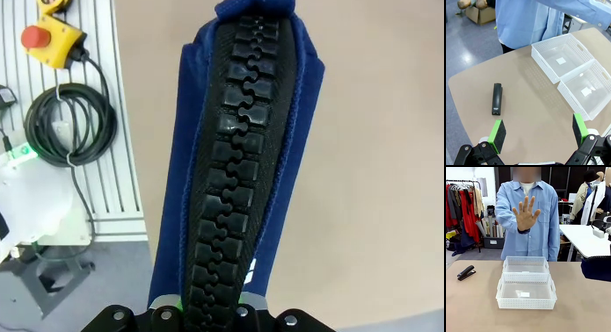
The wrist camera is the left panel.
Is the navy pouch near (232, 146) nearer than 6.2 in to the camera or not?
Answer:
Yes
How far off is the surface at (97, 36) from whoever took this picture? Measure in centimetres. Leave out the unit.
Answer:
48.4
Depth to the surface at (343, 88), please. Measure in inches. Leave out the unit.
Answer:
13.9
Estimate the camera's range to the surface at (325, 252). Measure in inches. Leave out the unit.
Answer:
16.0
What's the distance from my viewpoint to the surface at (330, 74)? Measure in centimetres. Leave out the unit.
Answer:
35.0
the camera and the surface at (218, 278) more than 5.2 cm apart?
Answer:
Yes
